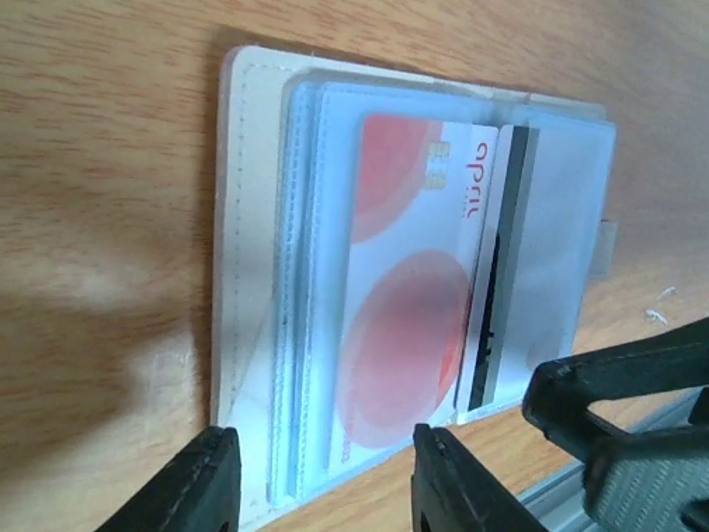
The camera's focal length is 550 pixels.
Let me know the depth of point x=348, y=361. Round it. 13 cm
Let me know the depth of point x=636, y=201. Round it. 25 cm
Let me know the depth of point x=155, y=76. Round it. 9 cm
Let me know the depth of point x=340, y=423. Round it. 13 cm
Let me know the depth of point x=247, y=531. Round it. 12 cm
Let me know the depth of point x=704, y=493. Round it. 10 cm
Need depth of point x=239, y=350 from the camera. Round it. 11 cm
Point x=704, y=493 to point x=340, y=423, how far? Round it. 7 cm
